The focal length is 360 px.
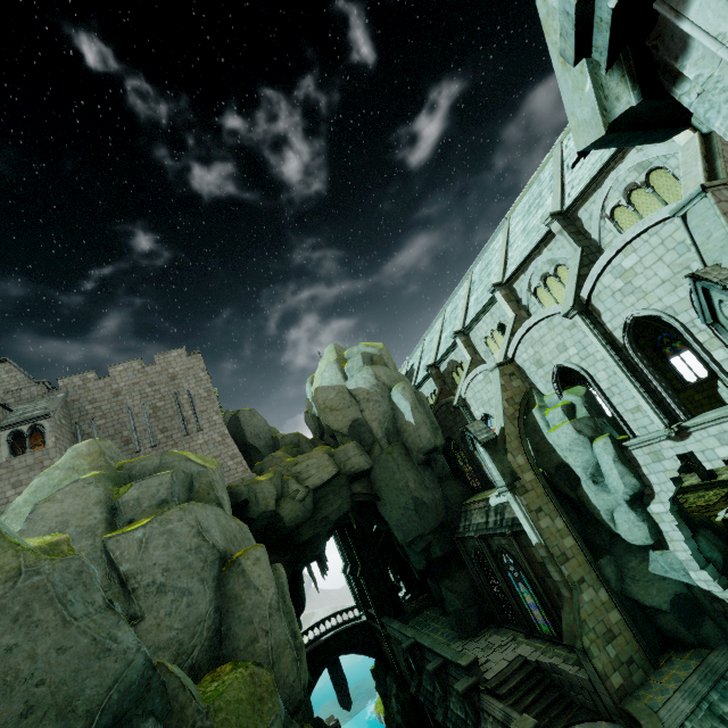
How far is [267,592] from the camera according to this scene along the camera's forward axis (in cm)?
1326

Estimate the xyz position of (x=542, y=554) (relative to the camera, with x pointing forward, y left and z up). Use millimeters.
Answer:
(17078, -8352, -8939)

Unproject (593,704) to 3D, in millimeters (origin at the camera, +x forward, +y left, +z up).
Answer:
(15578, -9809, -14580)

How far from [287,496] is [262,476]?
2.15 metres

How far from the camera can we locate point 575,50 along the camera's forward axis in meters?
1.59

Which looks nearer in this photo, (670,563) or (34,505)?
(34,505)

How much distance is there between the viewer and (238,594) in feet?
43.4

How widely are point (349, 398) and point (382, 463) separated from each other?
595cm

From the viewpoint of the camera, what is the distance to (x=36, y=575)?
21.5 ft

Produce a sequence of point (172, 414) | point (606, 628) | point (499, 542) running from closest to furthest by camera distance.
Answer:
1. point (606, 628)
2. point (499, 542)
3. point (172, 414)

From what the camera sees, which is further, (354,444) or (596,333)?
(354,444)

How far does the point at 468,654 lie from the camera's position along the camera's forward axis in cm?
2022

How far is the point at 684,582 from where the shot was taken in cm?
1583

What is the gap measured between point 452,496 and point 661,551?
12231mm

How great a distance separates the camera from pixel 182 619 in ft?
40.0

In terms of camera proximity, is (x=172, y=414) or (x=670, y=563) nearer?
(x=670, y=563)

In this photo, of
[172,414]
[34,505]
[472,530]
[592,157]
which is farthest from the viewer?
[172,414]

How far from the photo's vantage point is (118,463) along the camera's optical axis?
1639 cm

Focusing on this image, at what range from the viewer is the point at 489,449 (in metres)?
18.5

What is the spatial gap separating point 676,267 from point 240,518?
22398mm

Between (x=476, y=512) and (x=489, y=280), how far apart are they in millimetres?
16928

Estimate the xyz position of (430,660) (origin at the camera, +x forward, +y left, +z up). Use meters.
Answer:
(24.39, -4.46, -19.86)

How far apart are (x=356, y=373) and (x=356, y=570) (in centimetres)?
2594
